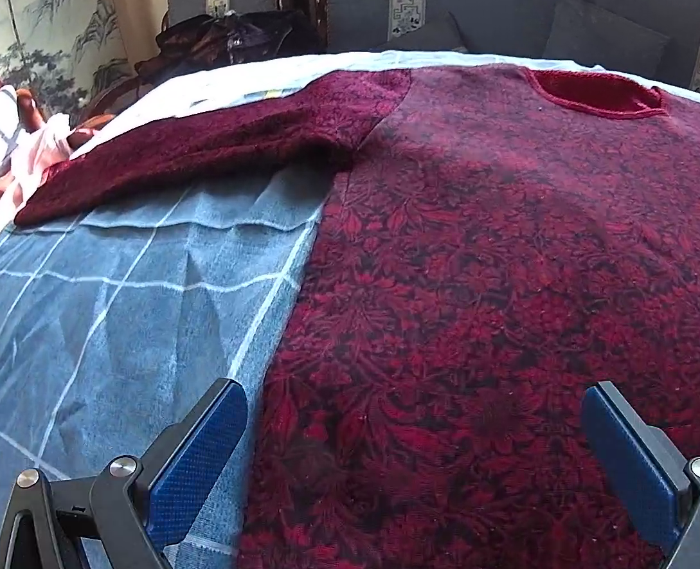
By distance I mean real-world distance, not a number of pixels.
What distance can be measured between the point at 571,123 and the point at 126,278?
0.353 metres

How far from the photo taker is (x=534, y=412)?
0.392 ft

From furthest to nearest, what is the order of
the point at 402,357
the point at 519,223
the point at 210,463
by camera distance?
the point at 519,223, the point at 402,357, the point at 210,463

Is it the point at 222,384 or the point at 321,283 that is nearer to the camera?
the point at 222,384

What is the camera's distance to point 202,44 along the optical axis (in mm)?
914

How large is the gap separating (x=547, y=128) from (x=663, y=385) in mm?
225

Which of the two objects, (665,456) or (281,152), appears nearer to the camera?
(665,456)

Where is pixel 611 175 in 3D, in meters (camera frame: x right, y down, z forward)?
(0.169, -0.071, 0.209)

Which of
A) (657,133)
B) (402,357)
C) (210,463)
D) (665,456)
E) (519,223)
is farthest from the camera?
(657,133)

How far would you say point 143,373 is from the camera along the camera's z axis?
17.8 cm

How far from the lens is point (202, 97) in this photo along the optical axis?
452mm

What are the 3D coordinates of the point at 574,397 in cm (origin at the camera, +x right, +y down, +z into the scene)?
(7.8, 4.1, 12.0)

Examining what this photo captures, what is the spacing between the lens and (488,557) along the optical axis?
0.094 meters

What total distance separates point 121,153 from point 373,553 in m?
0.393

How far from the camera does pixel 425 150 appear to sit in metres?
0.231

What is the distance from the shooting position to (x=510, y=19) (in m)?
0.915

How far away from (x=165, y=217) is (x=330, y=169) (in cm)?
12.6

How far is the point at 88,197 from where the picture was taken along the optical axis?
0.299 meters

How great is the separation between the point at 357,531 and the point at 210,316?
12.8 cm

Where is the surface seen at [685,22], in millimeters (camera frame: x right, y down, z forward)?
(973, -797, 653)

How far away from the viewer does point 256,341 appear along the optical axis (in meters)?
0.173
